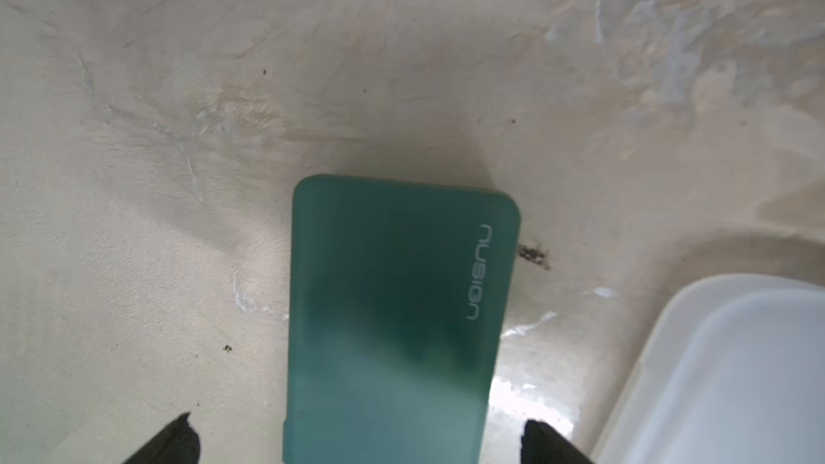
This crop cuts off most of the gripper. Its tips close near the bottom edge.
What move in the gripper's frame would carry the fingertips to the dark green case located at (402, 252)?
1.2 centimetres to the right, 4.2 centimetres up, 2.5 centimetres forward.
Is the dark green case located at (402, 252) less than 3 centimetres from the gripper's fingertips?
No.
